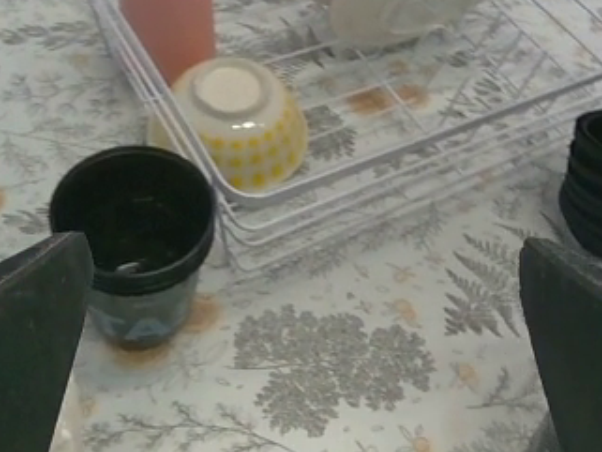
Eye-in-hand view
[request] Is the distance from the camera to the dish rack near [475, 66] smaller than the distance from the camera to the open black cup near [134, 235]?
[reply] no
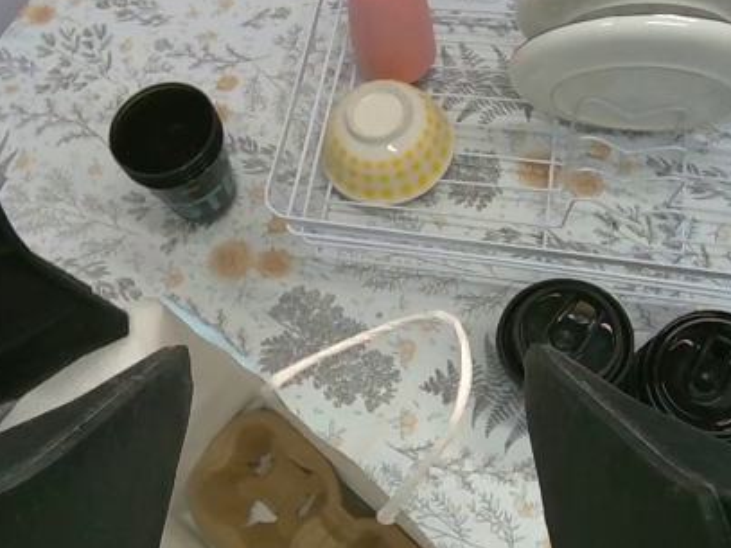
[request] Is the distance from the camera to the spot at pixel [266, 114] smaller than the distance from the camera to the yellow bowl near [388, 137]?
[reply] no
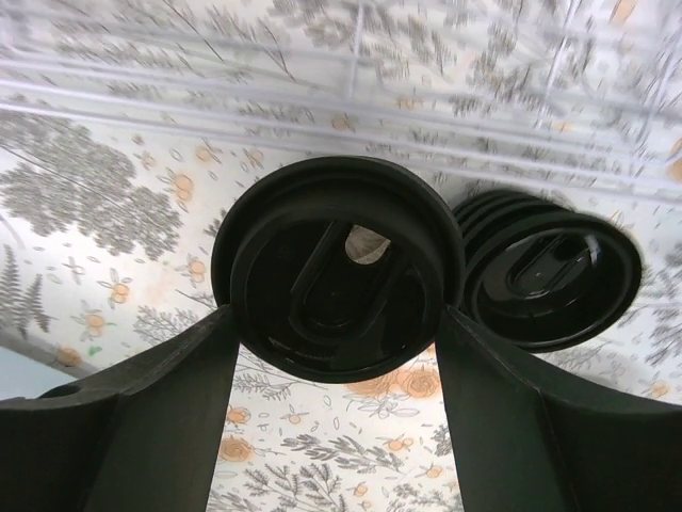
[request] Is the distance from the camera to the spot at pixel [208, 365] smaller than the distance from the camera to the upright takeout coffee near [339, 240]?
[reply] yes
